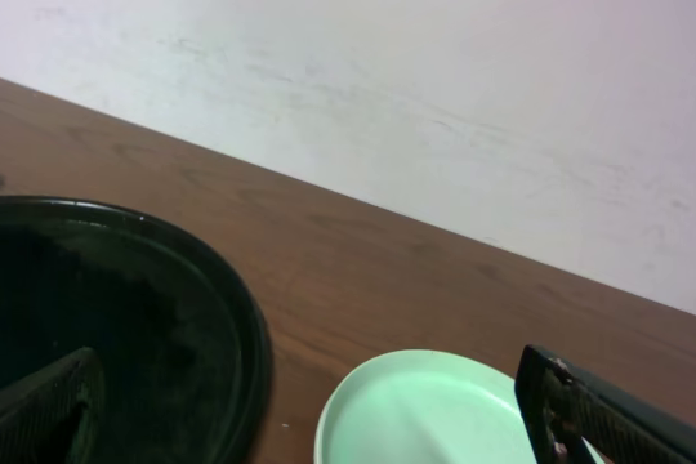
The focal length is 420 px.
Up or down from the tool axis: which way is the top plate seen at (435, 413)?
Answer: down
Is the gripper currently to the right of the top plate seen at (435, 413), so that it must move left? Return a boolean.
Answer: false
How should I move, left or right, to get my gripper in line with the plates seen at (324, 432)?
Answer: right
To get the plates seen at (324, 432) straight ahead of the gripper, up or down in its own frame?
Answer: down
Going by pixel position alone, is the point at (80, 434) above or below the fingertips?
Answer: below
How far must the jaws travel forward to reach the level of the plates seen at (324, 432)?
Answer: about 112 mm
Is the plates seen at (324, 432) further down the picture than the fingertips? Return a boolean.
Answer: true
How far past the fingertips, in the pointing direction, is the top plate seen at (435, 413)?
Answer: about 152 mm
